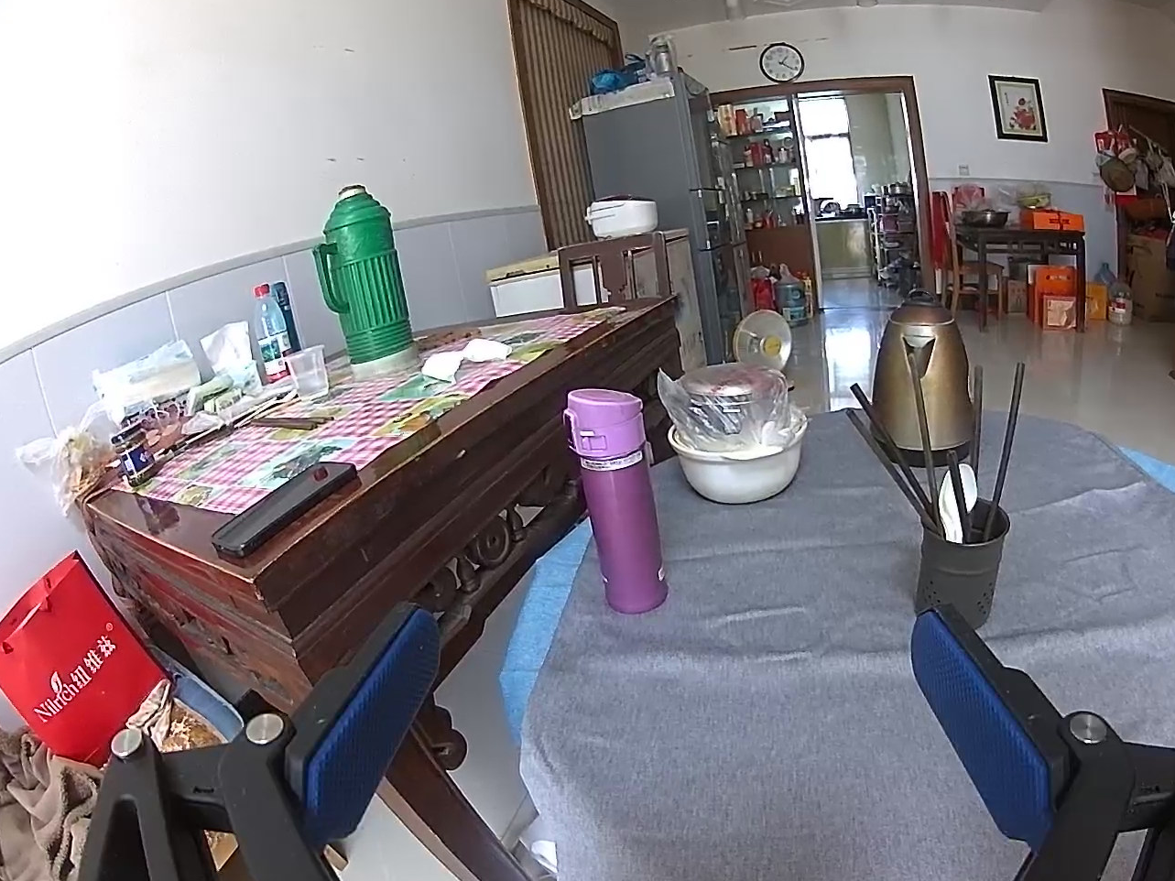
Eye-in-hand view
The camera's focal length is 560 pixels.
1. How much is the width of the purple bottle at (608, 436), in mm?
59 mm.
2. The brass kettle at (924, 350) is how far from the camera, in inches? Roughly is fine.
26 in.
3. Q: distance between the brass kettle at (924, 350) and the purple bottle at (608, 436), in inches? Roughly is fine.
18 in.
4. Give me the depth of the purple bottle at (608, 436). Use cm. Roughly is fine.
47 cm.
